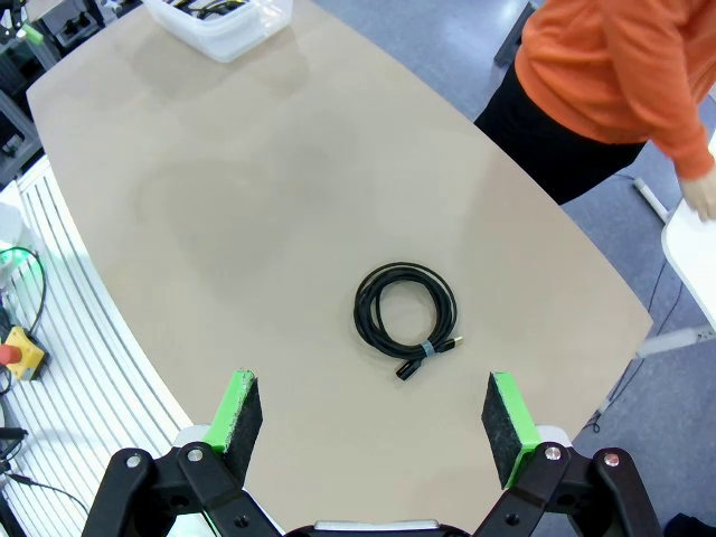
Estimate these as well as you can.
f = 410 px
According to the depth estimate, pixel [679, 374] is 139.0 cm from the camera.
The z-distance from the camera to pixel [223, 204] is 55.1 cm.
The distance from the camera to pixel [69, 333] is 63.0 cm.
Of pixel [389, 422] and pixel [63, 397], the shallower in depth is pixel [389, 422].
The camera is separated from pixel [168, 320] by 50.2 cm.
